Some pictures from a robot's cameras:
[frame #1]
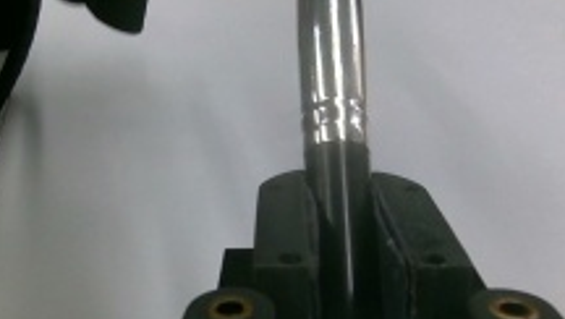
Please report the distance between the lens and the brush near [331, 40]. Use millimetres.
The z-distance from the camera to the brush near [331, 40] is 98 millimetres.

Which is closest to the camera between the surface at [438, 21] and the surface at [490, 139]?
Of the surface at [490, 139] and the surface at [438, 21], the one nearer the lens is the surface at [490, 139].

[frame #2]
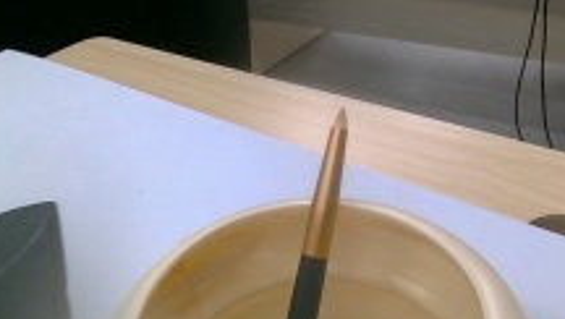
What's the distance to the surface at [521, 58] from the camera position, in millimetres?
The camera sees the surface at [521, 58] at a depth of 1336 millimetres.

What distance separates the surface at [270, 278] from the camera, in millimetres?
Measured from the camera, the surface at [270, 278] is 161 millimetres away.

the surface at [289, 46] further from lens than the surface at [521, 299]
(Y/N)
Y

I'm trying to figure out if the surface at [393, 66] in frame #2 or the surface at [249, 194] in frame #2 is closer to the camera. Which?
Of the surface at [393, 66] in frame #2 and the surface at [249, 194] in frame #2, the shallower in depth is the surface at [249, 194] in frame #2.

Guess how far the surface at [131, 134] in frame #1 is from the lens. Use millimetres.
The image puts the surface at [131, 134] in frame #1 at a depth of 346 millimetres.

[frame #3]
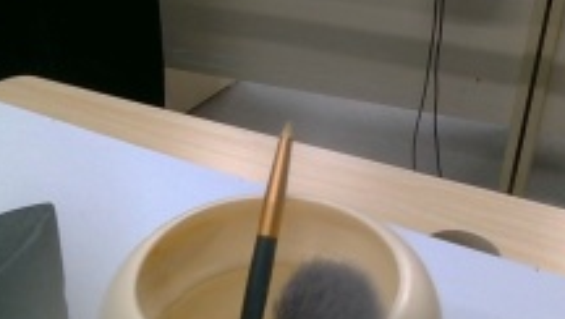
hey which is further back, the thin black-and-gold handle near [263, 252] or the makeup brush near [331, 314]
Of the thin black-and-gold handle near [263, 252] and the makeup brush near [331, 314], the one farther from the camera is the thin black-and-gold handle.

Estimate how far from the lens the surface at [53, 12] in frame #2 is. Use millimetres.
By my estimate, the surface at [53, 12] in frame #2 is 978 millimetres from the camera.

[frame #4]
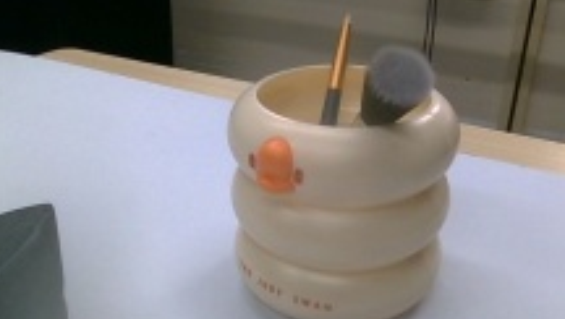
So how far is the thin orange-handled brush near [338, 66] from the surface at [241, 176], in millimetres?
In the real scene, the thin orange-handled brush near [338, 66] and the surface at [241, 176] are separated by 74 millimetres, point to point.

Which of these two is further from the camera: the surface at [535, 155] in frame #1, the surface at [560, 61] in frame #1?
Depth comparison of the surface at [535, 155] in frame #1 and the surface at [560, 61] in frame #1: the farther is the surface at [560, 61] in frame #1.

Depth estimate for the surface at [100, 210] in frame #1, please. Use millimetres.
The camera depth at the surface at [100, 210] in frame #1 is 298 millimetres.

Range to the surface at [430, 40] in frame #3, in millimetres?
The range from the camera to the surface at [430, 40] in frame #3 is 1376 millimetres.

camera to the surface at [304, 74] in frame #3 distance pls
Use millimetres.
The estimated depth of the surface at [304, 74] in frame #3 from the camera is 1585 millimetres.

